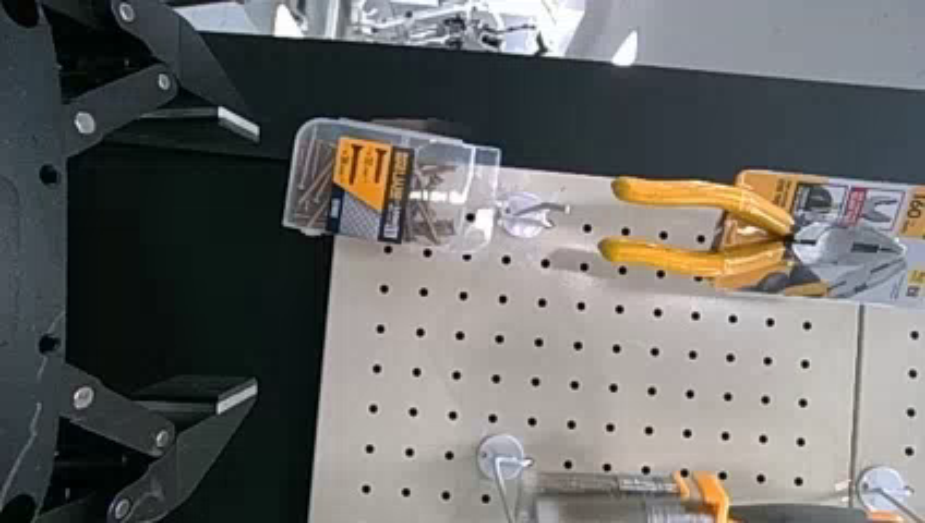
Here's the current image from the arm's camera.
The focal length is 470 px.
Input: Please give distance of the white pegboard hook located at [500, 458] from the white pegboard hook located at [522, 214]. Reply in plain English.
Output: Around 179 mm, point to point.
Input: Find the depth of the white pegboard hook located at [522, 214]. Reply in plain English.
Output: It's roughly 352 mm from the lens.
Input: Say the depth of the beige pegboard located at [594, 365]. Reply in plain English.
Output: Around 351 mm.
